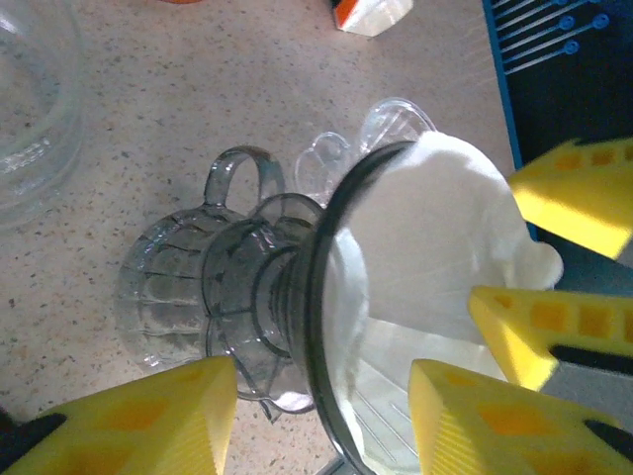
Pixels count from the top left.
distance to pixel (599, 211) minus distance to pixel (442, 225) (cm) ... 2.2
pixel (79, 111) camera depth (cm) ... 21.3
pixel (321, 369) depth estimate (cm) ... 8.7
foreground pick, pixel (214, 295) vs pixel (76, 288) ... pixel (214, 295)
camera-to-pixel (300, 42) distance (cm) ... 32.9
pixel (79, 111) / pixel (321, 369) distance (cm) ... 20.9
